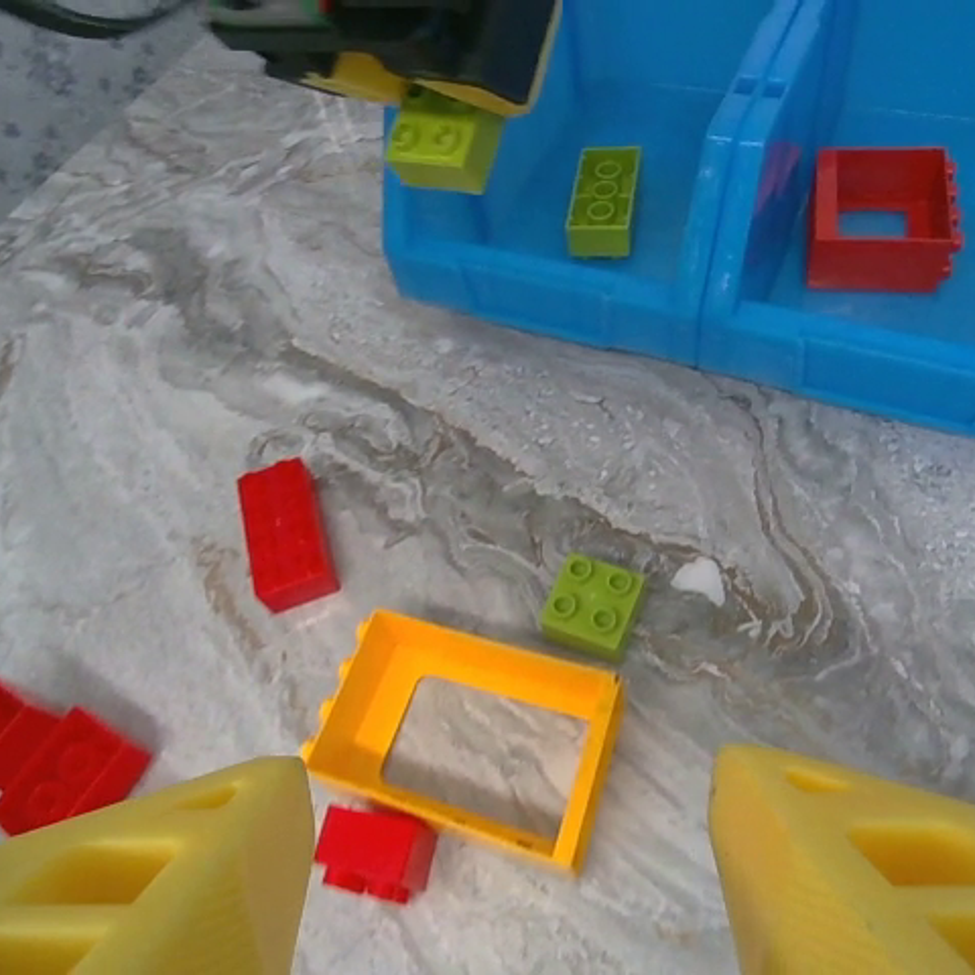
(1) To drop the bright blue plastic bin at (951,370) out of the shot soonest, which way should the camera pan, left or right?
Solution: left
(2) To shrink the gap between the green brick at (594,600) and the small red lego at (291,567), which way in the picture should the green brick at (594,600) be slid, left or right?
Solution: left
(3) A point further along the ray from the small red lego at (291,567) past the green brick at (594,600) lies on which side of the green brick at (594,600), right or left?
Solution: right
